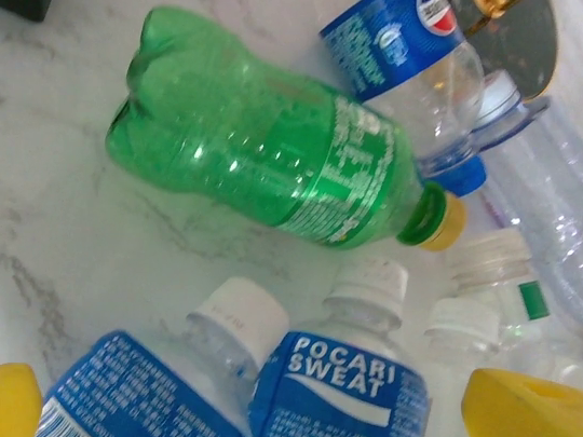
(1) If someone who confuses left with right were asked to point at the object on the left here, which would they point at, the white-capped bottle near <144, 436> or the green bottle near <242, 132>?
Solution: the green bottle
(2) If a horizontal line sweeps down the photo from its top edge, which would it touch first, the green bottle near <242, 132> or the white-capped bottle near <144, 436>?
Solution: the green bottle
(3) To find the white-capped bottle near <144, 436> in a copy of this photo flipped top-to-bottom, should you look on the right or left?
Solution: left
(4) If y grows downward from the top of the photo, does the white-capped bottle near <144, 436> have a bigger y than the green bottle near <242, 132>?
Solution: yes
